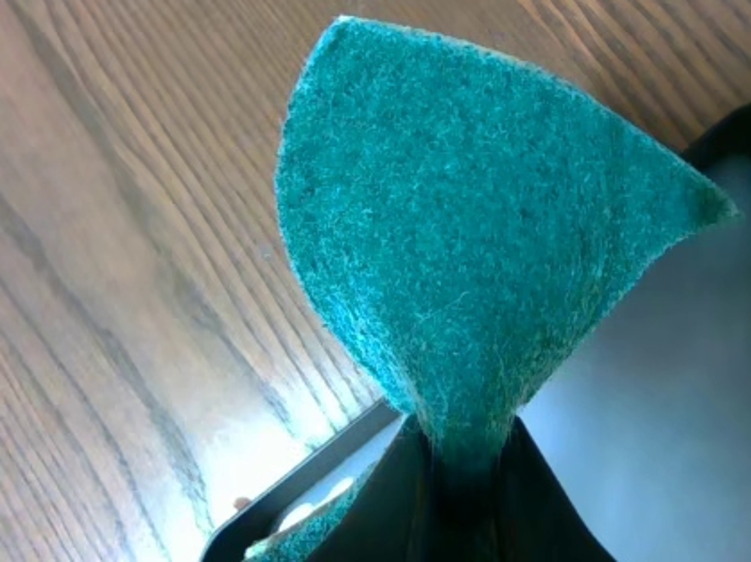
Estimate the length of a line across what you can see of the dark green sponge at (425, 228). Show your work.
True span ≈ 5.2 cm
Edge pixels: (330, 328), (565, 85)
Span in the image = sqrt((565 - 330)^2 + (328 - 85)^2) = 338 px
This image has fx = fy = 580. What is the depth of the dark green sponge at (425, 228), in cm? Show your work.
Distance = focal length * true span / span in the image = 580 * 5.2 / 338 = 8.9 cm
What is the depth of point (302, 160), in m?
0.088
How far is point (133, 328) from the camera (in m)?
0.246
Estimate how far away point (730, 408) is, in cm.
21.7
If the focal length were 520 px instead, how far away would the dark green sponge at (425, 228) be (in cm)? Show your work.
Distance = focal length * true span / span in the image = 520 * 5.2 / 338 = 8.0 cm
